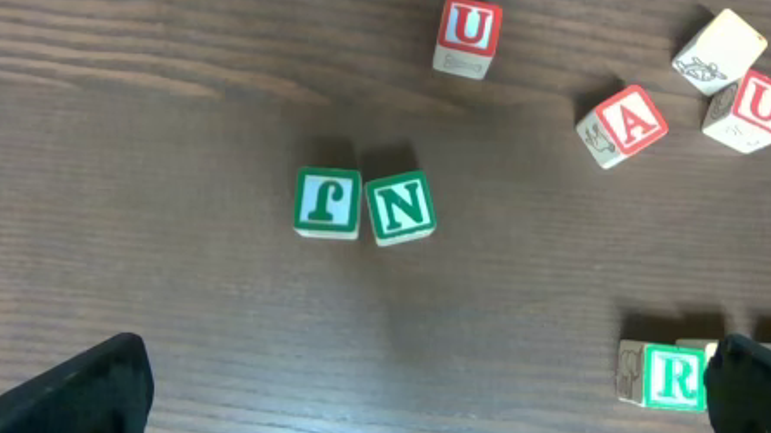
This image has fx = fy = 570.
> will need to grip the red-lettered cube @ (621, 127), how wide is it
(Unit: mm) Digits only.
41
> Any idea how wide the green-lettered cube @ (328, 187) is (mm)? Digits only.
30
